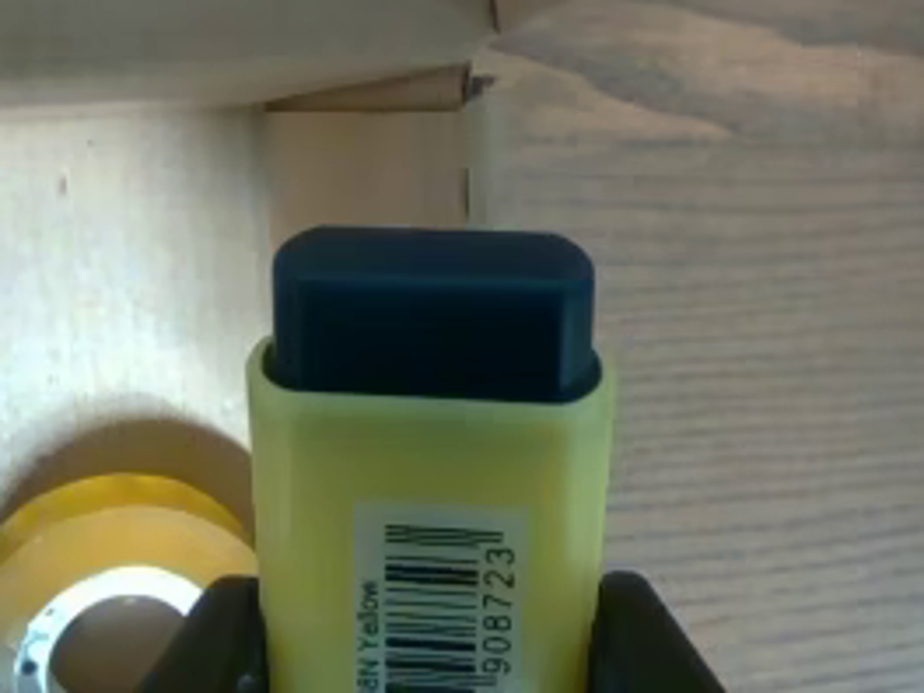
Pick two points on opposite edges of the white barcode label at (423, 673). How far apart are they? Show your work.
Actual size ≈ 1.2 cm
Opposite edges: (357, 675), (522, 671)
Size in pixels = sqrt((522 - 357)^2 + (675 - 671)^2) = 165 px
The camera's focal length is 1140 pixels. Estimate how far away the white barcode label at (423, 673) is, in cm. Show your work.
Depth = focal length * actual size / size in pixels = 1140 * 1.2 / 165 = 8.3 cm
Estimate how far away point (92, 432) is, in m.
0.195
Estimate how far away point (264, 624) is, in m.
0.084
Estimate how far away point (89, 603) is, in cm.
18.1
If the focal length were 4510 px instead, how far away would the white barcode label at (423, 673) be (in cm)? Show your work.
Depth = focal length * actual size / size in pixels = 4510 * 1.2 / 165 = 32.8 cm
